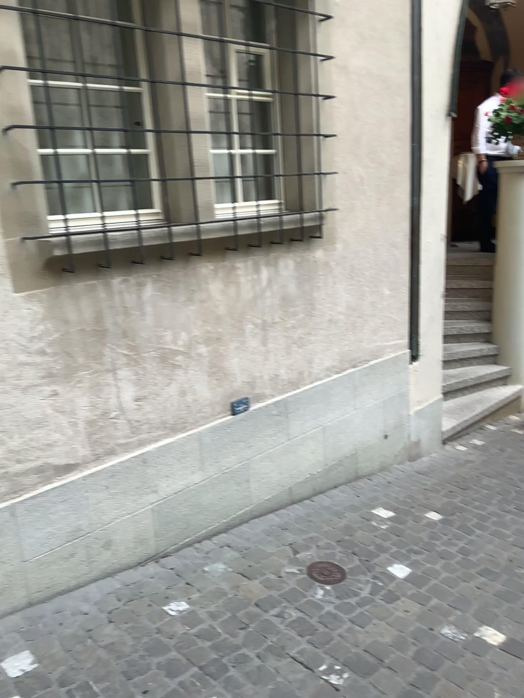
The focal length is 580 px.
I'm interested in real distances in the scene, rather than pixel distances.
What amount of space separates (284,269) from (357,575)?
1.57 metres

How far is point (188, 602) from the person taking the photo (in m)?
2.45

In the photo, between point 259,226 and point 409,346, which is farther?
point 409,346

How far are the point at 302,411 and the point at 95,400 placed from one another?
4.31 ft

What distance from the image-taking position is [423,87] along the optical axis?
145 inches

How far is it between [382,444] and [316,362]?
949mm

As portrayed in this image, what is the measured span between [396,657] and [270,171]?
7.86 ft

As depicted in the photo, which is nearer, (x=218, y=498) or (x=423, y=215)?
(x=218, y=498)

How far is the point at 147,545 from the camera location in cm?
276

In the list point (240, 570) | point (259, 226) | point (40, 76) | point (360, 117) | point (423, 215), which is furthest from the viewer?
point (423, 215)

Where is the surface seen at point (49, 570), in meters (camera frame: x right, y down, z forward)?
(-0.88, 0.95, 2.42)

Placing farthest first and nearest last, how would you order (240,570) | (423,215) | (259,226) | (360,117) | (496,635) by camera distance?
(423,215), (360,117), (259,226), (240,570), (496,635)

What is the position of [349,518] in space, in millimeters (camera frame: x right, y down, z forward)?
(497, 994, 3260)

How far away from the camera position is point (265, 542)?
9.68 ft

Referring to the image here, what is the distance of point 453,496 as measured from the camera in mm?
3645

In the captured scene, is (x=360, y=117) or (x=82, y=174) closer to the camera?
(x=82, y=174)

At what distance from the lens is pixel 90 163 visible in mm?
2426

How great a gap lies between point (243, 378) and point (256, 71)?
162 cm

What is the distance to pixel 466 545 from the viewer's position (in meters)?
3.07

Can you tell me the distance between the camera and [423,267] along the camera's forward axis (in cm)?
402

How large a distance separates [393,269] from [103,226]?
2074 mm

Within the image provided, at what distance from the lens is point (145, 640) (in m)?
2.21

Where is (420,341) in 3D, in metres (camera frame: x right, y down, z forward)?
(1.13, 0.00, 4.12)
